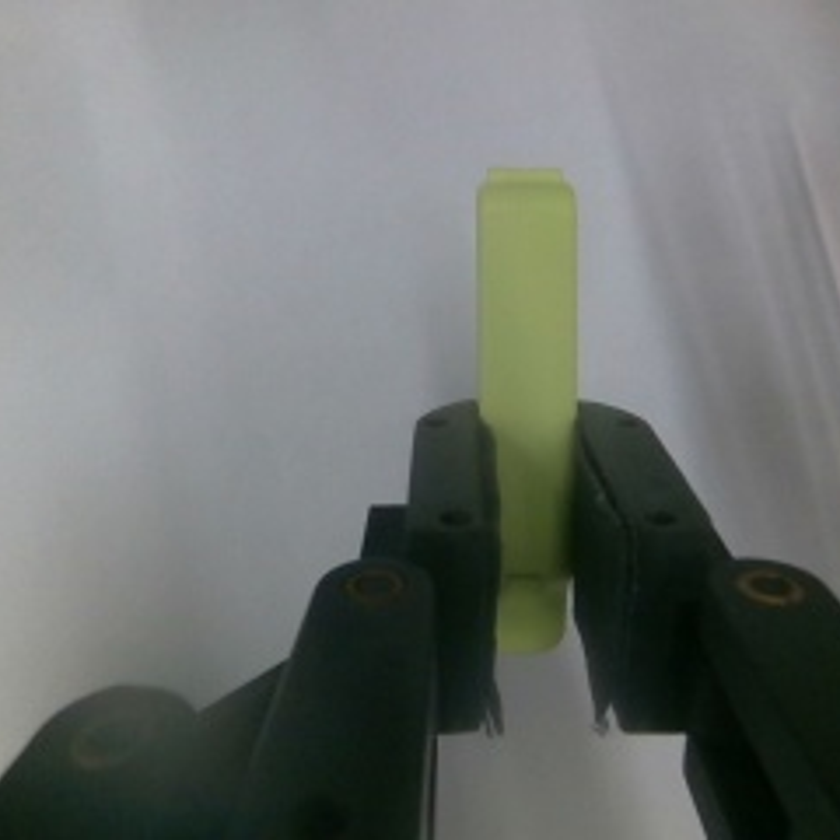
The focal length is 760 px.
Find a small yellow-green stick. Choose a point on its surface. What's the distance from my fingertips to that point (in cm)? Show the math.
Where the fingertips would meet: at (516, 477), depth ~ 11.2 cm
Small yellow-green stick: at (526, 204), depth ~ 8.5 cm
Ahead = object depth - fingertip depth = 8.5 - 11.2 = -2.7 cm
Right of the fingertips ~ -0.1 cm
Down from the fingertips ~ -3.2 cm
Straight-line distance = sqrt(ahead**2 + right**2 + down**2) = sqrt((-2.7)**2 + (-0.1)**2 + (-3.2)**2) = 4.2 cm
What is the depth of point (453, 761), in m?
0.151
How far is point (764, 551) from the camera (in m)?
0.151
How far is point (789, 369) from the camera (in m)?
0.156
